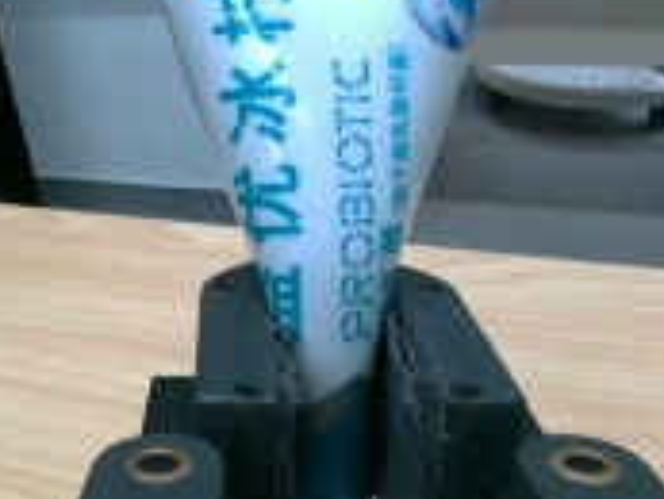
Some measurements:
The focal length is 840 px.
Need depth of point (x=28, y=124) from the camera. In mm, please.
1612mm
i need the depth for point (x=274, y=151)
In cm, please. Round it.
8cm
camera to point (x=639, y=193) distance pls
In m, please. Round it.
1.60m
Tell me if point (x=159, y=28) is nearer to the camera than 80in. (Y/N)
Y
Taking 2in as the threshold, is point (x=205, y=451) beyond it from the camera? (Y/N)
Y
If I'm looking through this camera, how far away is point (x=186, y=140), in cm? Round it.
154cm
